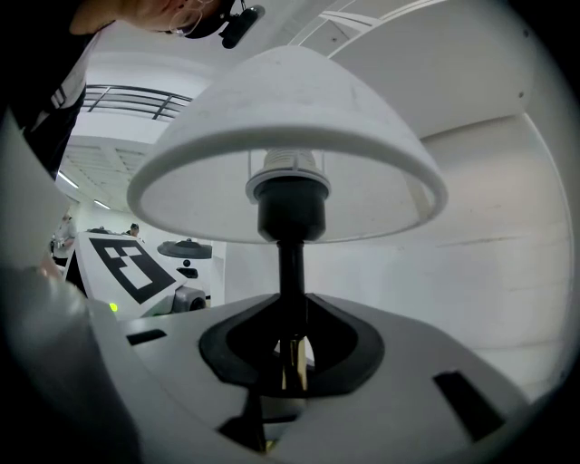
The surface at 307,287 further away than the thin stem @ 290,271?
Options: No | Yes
Yes

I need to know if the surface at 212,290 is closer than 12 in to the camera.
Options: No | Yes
No

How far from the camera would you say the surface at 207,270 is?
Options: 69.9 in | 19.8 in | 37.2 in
37.2 in

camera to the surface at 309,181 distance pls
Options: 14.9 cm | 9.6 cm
9.6 cm

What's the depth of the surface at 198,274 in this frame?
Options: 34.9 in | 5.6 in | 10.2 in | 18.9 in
34.9 in

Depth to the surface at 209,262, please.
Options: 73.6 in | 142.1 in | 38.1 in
38.1 in

